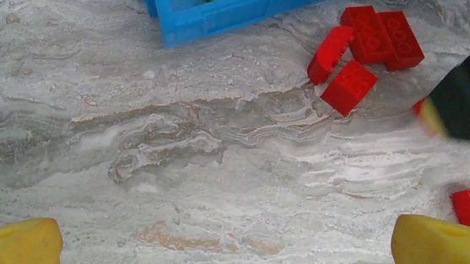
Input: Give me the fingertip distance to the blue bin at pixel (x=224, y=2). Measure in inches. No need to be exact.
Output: 10 inches.
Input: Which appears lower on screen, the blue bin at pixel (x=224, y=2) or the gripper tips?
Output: The gripper tips.
